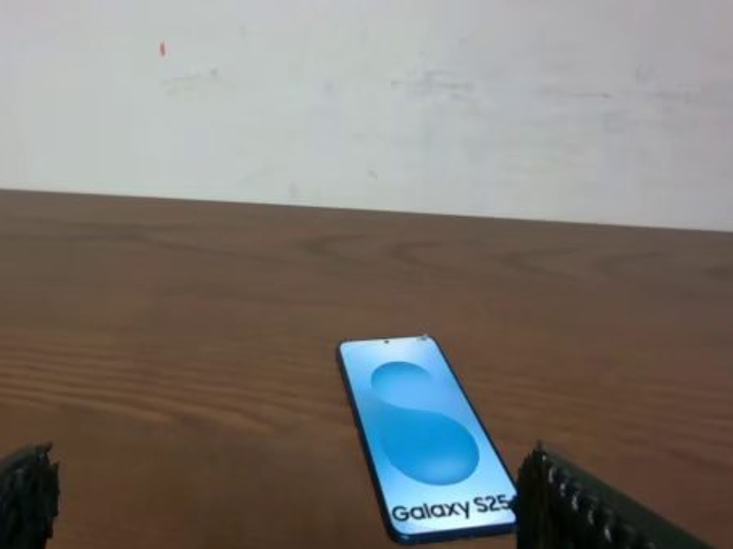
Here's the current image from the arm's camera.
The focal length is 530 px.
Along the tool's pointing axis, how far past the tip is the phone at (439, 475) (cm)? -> Approximately 14.5 centimetres.
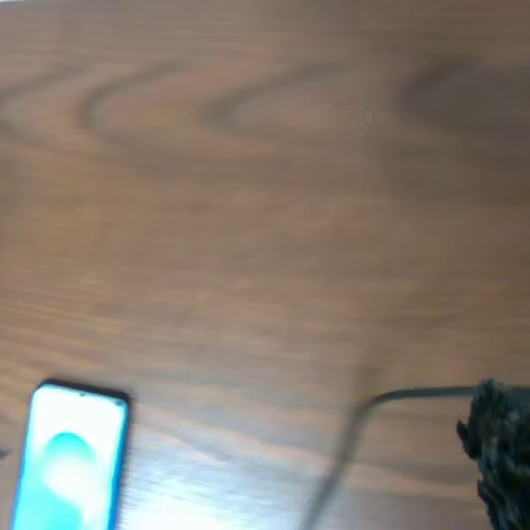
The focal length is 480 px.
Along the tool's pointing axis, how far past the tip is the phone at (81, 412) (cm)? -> Approximately 19.2 centimetres.
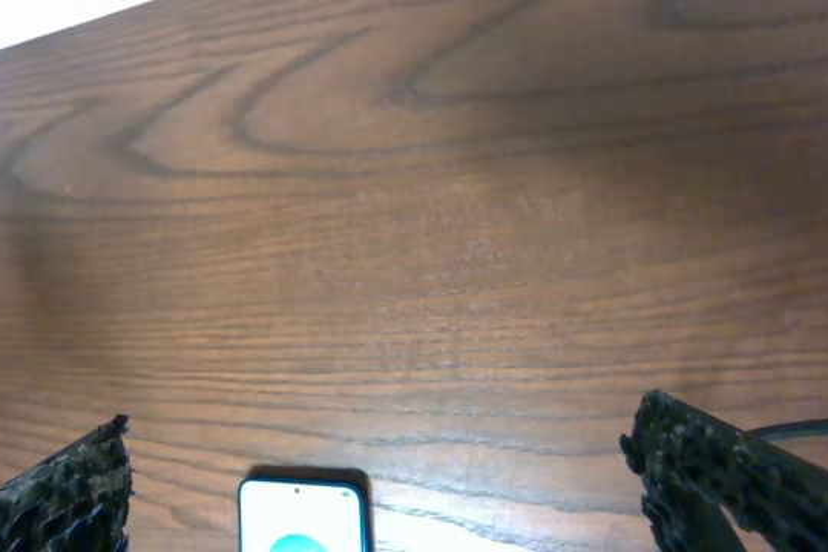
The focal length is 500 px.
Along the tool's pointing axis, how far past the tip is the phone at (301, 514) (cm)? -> Approximately 11.8 centimetres.
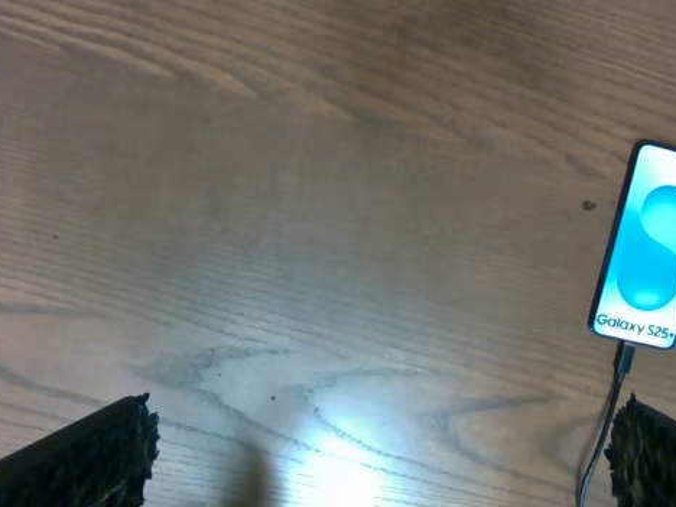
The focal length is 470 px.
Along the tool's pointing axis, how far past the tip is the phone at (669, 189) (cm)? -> Approximately 29.0 centimetres.
